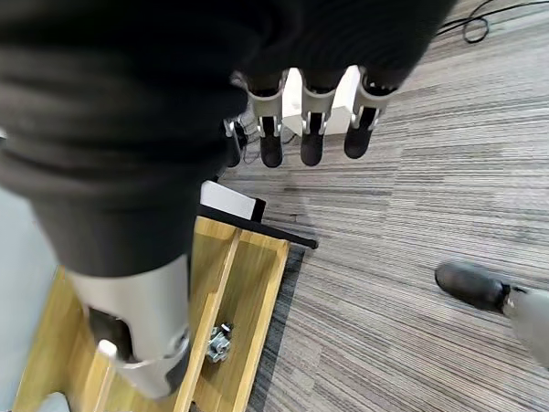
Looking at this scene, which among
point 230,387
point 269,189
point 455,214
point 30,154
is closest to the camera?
point 30,154

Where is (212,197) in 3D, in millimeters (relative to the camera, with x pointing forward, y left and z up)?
(956, 206, 27)

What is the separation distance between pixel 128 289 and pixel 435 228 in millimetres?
732

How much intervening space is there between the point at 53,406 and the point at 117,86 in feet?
2.557

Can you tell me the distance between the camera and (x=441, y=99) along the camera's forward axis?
0.757 m

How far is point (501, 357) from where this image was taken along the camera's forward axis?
536 millimetres

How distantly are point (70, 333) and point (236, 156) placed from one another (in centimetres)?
70.2

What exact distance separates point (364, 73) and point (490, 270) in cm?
63.6

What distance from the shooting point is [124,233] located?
5.8 cm

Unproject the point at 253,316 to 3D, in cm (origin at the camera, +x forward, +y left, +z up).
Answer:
(80.9, 5.9, -31.5)

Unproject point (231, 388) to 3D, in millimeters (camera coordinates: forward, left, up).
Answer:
(772, 117, -503)

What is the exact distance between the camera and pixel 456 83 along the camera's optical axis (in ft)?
2.443

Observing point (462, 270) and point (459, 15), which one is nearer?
point (462, 270)

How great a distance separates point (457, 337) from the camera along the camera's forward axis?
0.588 m

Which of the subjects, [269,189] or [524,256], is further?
[269,189]

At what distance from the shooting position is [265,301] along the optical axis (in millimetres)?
805

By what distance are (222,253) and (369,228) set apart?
0.389 meters

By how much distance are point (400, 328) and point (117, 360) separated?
0.711m

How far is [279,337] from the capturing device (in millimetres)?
854

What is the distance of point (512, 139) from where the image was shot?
0.635 meters

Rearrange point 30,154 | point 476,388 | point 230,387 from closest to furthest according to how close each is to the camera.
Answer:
point 30,154 < point 476,388 < point 230,387

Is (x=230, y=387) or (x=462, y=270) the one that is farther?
(x=230, y=387)

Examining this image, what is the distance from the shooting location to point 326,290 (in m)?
0.804
